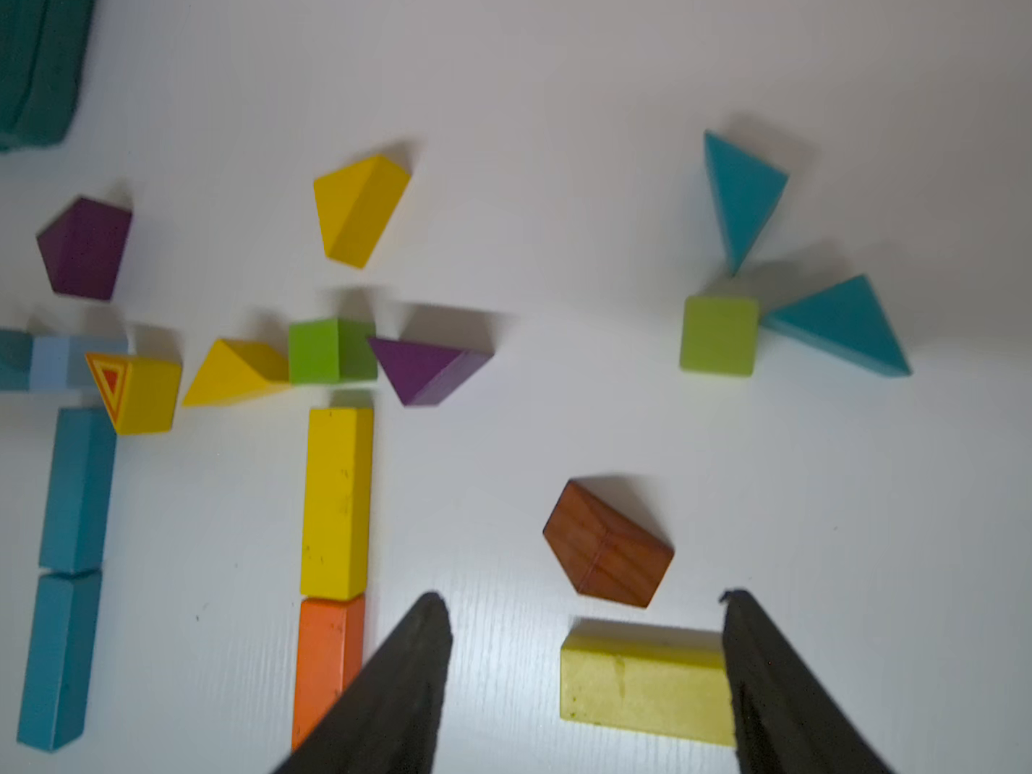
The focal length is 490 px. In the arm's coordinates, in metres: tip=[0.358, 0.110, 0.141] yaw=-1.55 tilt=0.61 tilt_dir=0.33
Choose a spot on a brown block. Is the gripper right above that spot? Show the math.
Brown block: pixel (612, 560)
Going straight down, the gripper lands at: (640, 495)
Error right in the image ≈ -0.009 m
Error up in the image ≈ -0.022 m
Image right, in the arm's axes = (cos(yaw), sin(yaw)) = (cos(-1.55), sin(-1.55)) = (0.021, -1.000)
Image up, in the arm's axes = (-sin(yaw), cos(yaw)) = (1.000, 0.021)
Move = error right · image right + error up · image up = -0.009 · (0.021, -1.000) + (-0.022) · (1.000, 0.021) = (-0.022, 0.009) m
Target = tip + move = (0.358, 0.110) + (-0.022, 0.009) = (0.336, 0.119) m
Distance to move = √((-0.022)² + 0.009²) = 0.024 m
Lined up (within 0.02 m)? 0.024 ≥ 0.02, so no
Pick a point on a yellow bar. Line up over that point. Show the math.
Yellow bar: pixel (338, 427)
Going straight down, the gripper lands at: (640, 495)
Error right in the image ≈ -0.155 m
Error up in the image ≈ 0.027 m
Image right, in the arm's axes = (cos(yaw), sin(yaw)) = (cos(-1.55), sin(-1.55)) = (0.021, -1.000)
Image up, in the arm's axes = (-sin(yaw), cos(yaw)) = (1.000, 0.021)
Move = error right · image right + error up · image up = -0.155 · (0.021, -1.000) + 0.027 · (1.000, 0.021) = (0.024, 0.156) m
Target = tip + move = (0.358, 0.110) + (0.024, 0.156) = (0.382, 0.266) m
Distance to move = √(0.024² + 0.156²) = 0.158 m
Lined up before moving (within 0.02 m)? 0.158 ≥ 0.02, so no
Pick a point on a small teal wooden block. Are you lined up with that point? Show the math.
Small teal wooden block: pixel (68, 596)
Going straight down, the gripper lands at: (640, 495)
Error right in the image ≈ -0.331 m
Error up in the image ≈ -0.066 m
Image right, in the arm's axes = (cos(yaw), sin(yaw)) = (cos(-1.55), sin(-1.55)) = (0.021, -1.000)
Image up, in the arm's axes = (-sin(yaw), cos(yaw)) = (1.000, 0.021)
Move = error right · image right + error up · image up = -0.331 · (0.021, -1.000) + (-0.066) · (1.000, 0.021) = (-0.073, 0.330) m
Target = tip + move = (0.358, 0.110) + (-0.073, 0.330) = (0.285, 0.440) m
Distance to move = √((-0.073)² + 0.330²) = 0.338 m
Lined up (within 0.02 m)? 0.338 ≥ 0.02, so no
